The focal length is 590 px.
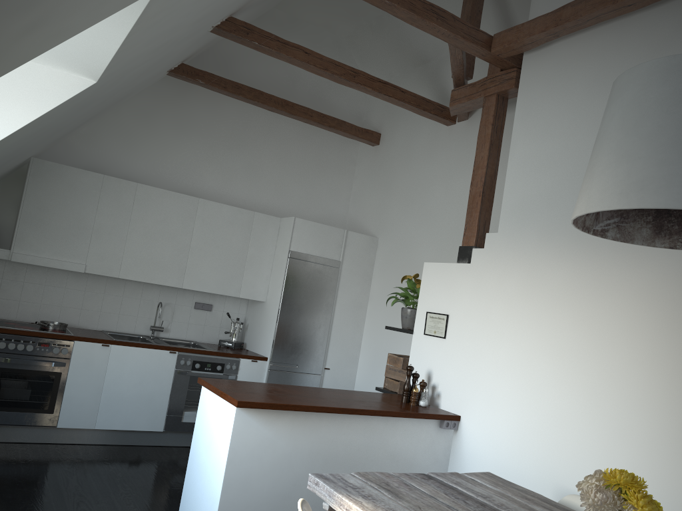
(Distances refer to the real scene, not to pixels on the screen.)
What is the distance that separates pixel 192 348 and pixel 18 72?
3011mm

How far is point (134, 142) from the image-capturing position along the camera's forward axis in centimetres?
595

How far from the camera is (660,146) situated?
5.78ft

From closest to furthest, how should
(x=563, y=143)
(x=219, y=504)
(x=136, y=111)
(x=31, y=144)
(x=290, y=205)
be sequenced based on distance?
(x=219, y=504) → (x=563, y=143) → (x=31, y=144) → (x=136, y=111) → (x=290, y=205)

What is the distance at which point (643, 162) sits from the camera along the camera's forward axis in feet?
5.85

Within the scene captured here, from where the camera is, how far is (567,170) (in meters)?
3.75

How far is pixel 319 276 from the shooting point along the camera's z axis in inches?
243

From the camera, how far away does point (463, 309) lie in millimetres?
4308

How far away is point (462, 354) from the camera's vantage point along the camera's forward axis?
4.24 meters

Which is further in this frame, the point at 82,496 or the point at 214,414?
the point at 82,496

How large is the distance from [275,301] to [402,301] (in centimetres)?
154

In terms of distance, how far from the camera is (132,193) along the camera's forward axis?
551cm

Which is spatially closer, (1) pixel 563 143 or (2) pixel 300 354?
(1) pixel 563 143

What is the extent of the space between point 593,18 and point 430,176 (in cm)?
258

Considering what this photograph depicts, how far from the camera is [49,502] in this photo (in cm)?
375

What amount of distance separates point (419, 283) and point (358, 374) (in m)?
1.74

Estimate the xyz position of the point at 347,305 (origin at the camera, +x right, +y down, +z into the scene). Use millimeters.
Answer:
(68, 536, 6383)

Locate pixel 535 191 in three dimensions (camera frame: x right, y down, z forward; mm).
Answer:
(1297, -429, 3946)

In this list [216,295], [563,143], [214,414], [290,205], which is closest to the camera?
[214,414]

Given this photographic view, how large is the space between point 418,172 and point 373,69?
172 centimetres

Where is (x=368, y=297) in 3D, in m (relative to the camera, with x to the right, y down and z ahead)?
(0.31, 0.46, 6.52)

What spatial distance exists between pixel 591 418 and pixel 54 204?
4534 millimetres

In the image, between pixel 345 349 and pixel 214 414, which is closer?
pixel 214 414
